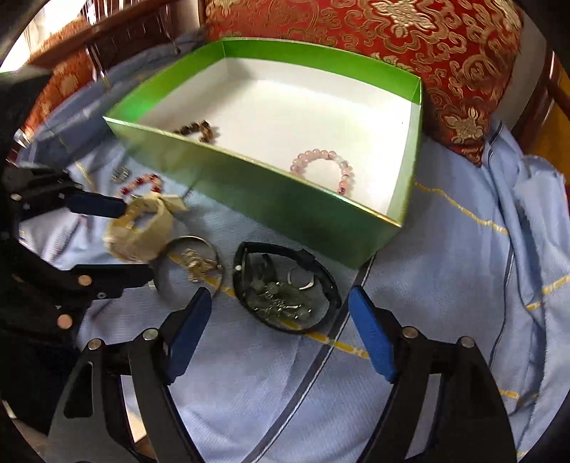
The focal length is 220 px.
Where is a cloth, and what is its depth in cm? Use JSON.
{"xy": [256, 393], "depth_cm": 11.7}
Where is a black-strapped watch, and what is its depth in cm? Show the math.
Position in the image: (276, 302)
Endpoints: (279, 330), (293, 249)
Span in the image = sqrt((293 - 279)^2 + (330 - 249)^2) = 82 px
Physical span: about 5.6 cm
Distance from the camera = focal length * physical span / span in the image = 220 * 5.6 / 82 = 15.0 cm
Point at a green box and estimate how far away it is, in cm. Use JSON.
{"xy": [339, 227], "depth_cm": 11.5}
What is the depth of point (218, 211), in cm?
17.9
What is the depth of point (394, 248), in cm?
15.7
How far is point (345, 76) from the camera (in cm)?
20.6
